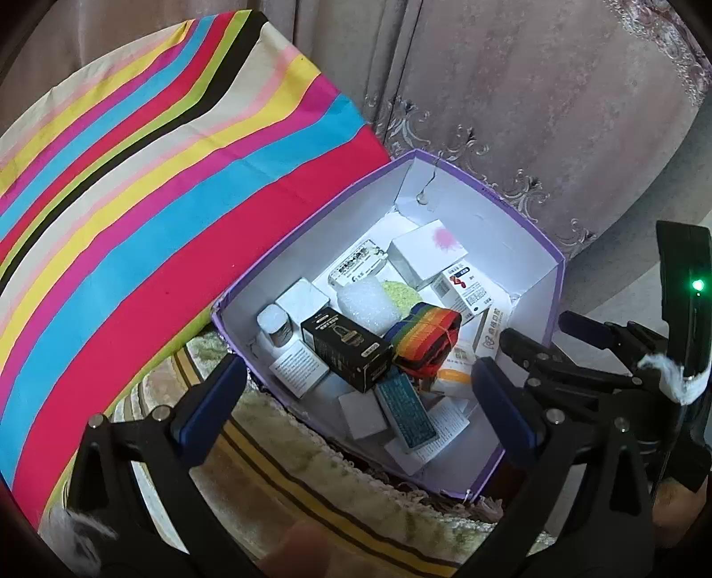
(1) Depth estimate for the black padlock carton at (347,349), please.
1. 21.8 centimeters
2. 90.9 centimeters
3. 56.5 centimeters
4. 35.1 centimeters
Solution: 1
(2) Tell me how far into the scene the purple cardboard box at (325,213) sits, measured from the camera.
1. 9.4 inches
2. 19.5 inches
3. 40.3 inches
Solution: 1
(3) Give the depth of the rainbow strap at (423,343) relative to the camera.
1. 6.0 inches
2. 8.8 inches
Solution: 2
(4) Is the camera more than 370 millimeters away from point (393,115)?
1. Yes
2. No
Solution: 1
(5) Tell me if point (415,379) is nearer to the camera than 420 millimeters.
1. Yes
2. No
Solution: 1
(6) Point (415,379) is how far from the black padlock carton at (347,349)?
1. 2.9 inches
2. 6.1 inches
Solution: 1
